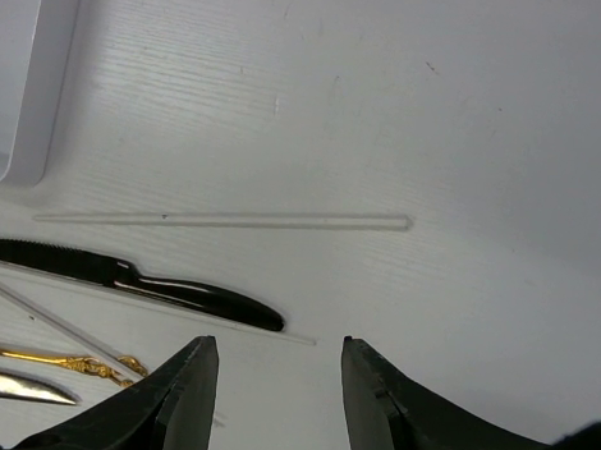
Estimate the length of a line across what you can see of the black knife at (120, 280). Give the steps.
True span ≈ 1.9 cm
Endpoints: (118, 291), (126, 261)
Apparent span = √((126 - 118)² + (291 - 261)²) = 31 px
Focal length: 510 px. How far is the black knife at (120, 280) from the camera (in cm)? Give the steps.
Distance from the camera = focal length × true span / apparent span = 510 × 1.9 / 31 = 31.3 cm
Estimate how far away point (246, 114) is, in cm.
29.7
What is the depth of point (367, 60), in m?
0.29
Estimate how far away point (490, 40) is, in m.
0.28
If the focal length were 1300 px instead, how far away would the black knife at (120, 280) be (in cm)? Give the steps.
Distance from the camera = focal length × true span / apparent span = 1300 × 1.9 / 31 = 79.7 cm
